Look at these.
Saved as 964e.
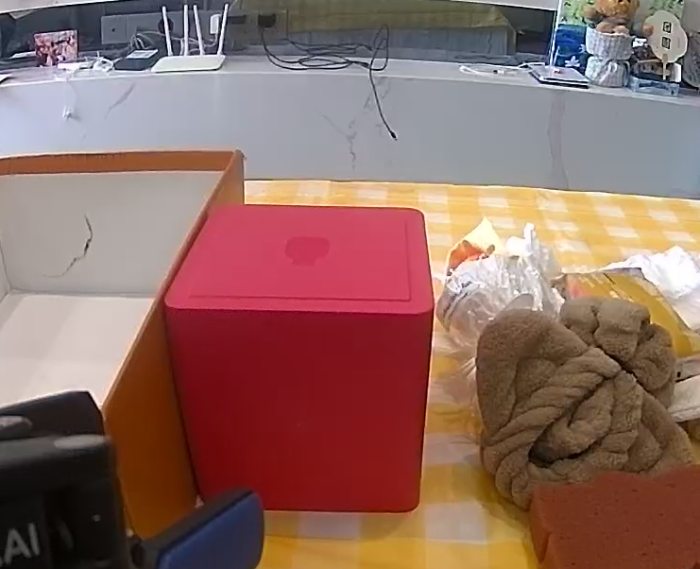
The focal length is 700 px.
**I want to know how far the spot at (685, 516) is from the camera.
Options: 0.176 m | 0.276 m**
0.276 m

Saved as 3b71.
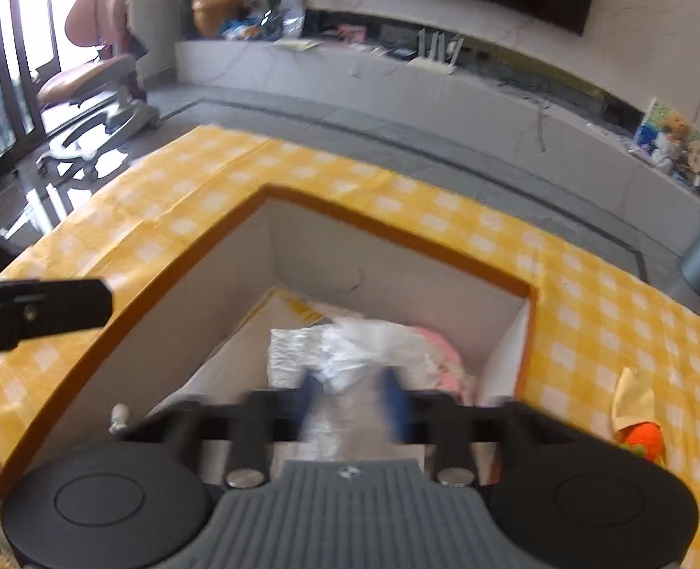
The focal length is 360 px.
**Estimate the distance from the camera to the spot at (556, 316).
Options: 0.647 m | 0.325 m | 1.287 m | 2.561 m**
0.325 m

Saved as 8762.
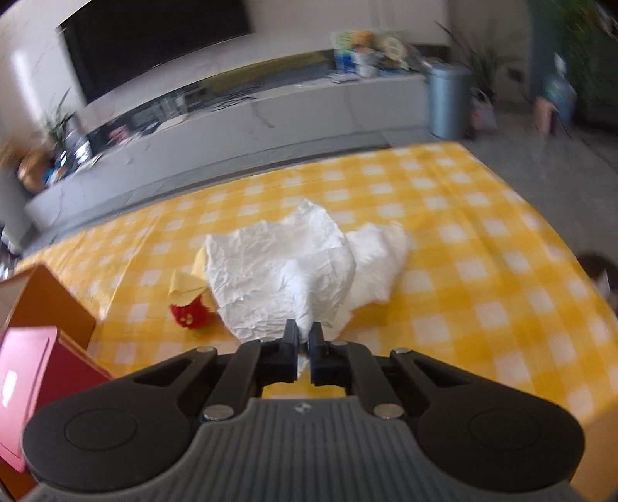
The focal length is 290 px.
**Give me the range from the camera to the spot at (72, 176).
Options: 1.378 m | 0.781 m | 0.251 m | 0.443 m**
1.378 m

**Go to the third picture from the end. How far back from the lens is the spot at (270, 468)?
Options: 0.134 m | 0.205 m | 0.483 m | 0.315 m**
0.315 m

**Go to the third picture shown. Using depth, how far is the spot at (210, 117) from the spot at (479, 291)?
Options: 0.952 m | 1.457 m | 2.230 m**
1.457 m

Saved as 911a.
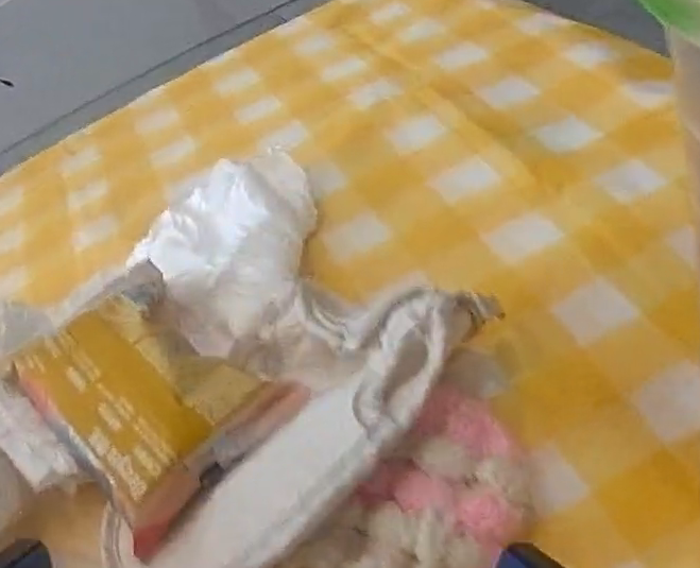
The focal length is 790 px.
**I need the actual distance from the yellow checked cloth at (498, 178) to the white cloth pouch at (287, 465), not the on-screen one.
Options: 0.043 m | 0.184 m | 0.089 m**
0.184 m

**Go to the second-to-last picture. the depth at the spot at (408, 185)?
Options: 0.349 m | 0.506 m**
0.349 m

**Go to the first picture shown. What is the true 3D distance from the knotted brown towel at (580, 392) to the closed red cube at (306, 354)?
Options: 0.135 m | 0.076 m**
0.135 m

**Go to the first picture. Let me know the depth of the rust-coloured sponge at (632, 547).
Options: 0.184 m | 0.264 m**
0.264 m

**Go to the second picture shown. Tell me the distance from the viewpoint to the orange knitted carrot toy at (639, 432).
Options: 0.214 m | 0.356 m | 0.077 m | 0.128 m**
0.214 m

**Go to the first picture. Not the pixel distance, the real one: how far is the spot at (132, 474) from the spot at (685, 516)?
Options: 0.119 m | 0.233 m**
0.233 m

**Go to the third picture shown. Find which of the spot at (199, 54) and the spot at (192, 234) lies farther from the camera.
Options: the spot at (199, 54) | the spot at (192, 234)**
the spot at (199, 54)

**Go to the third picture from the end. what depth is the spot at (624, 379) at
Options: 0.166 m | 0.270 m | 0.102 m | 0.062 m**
0.270 m

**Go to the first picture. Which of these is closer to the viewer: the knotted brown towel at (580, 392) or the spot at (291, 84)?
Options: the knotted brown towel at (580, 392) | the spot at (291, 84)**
the knotted brown towel at (580, 392)

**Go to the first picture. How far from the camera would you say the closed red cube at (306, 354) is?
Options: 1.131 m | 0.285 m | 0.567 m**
0.285 m

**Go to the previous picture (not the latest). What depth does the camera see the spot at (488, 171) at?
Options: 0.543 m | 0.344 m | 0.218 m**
0.344 m

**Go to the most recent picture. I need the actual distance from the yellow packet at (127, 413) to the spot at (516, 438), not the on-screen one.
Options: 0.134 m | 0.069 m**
0.134 m

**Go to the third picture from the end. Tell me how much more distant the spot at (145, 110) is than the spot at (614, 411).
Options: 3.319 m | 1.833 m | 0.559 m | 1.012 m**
1.012 m

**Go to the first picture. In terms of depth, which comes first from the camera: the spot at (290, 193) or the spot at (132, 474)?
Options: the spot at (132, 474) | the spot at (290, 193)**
the spot at (132, 474)

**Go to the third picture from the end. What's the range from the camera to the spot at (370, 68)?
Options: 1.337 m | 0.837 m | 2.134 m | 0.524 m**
1.337 m

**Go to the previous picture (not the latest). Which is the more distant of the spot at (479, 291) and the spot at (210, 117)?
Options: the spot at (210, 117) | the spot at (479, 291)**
the spot at (210, 117)

